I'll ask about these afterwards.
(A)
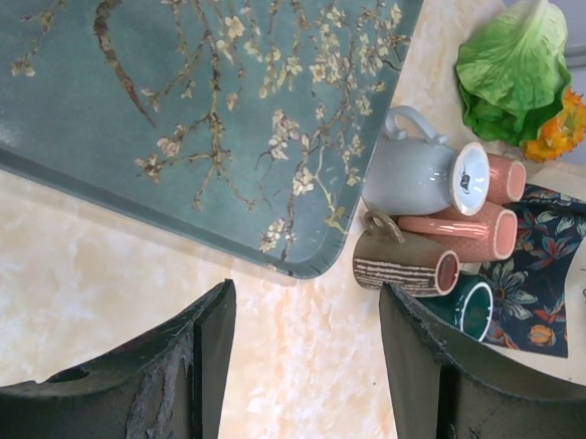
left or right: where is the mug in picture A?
right
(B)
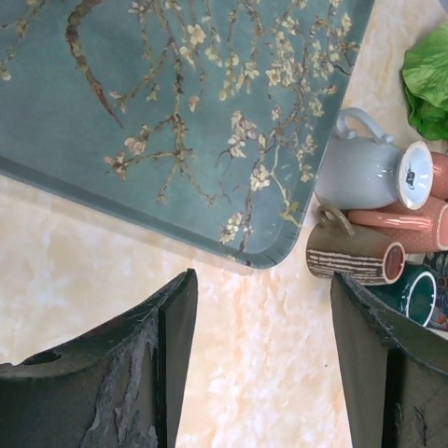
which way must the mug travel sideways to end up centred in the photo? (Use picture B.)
left
